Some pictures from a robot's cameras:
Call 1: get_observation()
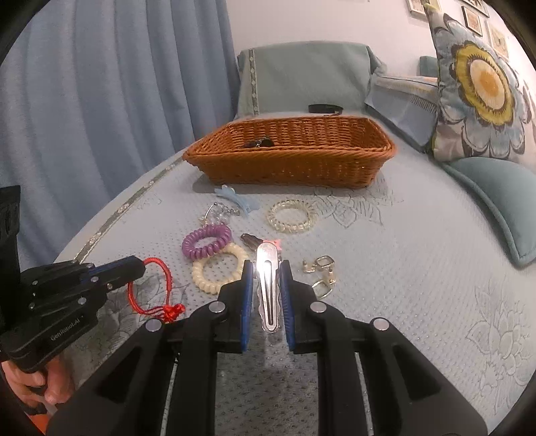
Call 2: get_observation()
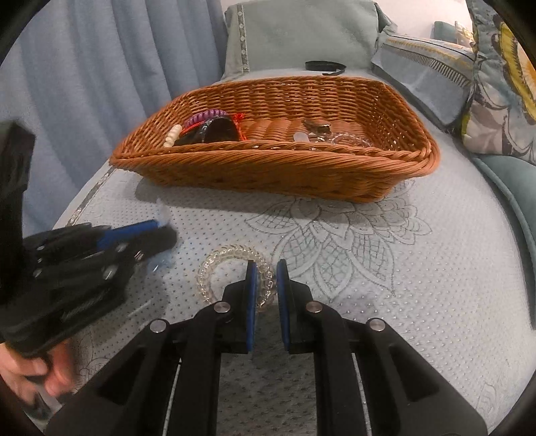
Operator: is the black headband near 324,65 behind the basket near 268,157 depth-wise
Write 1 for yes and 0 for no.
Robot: 1
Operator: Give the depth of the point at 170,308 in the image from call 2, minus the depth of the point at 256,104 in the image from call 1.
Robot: -0.950 m
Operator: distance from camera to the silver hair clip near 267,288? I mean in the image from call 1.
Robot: 0.117 m
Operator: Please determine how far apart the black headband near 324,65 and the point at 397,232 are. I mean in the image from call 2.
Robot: 0.865 m
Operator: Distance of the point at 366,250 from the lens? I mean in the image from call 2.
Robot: 0.127 m
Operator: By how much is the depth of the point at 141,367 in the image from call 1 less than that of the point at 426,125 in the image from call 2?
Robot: 0.233 m
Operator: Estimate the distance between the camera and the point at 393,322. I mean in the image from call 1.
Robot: 0.112 m
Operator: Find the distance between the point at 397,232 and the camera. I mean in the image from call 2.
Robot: 0.132 m
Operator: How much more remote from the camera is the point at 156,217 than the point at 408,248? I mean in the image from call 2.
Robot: 0.058 m
